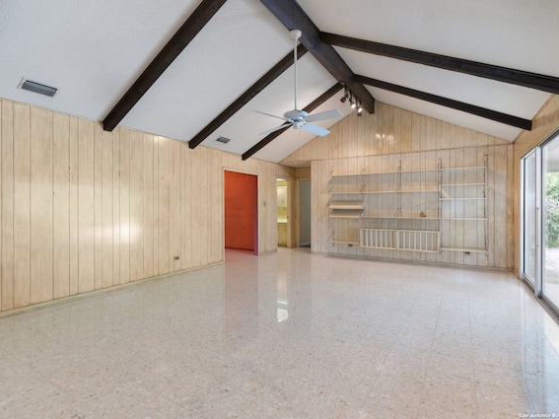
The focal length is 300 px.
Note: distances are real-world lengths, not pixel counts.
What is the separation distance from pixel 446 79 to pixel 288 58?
7.68 feet

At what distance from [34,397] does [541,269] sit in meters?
5.84

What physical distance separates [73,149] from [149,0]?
245cm

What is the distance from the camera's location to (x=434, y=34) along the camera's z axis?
126 inches

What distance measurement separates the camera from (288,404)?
1.98 metres

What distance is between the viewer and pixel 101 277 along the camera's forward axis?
4.72 m

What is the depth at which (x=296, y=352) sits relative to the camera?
2696mm

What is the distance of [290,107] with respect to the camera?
241 inches

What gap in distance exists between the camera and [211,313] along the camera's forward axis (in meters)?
3.75

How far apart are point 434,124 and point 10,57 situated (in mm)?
7063

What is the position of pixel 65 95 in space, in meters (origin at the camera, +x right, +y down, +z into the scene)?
(-2.81, -1.50, 3.99)

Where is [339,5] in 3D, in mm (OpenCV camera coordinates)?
(682, -2308, 3353)

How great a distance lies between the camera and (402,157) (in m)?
6.92

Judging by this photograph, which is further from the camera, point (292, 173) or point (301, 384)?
point (292, 173)

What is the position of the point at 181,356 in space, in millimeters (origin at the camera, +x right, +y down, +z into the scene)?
(-862, 1299, 2660)

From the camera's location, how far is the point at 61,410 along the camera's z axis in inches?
78.2

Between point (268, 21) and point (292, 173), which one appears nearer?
point (268, 21)

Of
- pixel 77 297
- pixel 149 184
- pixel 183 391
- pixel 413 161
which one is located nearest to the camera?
pixel 183 391

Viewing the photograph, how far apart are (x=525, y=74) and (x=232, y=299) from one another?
14.8 feet

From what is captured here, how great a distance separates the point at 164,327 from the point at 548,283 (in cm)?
501

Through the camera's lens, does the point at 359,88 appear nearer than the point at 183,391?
No

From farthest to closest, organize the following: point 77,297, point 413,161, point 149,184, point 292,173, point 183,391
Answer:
point 292,173, point 413,161, point 149,184, point 77,297, point 183,391

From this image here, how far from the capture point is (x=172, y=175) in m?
5.83
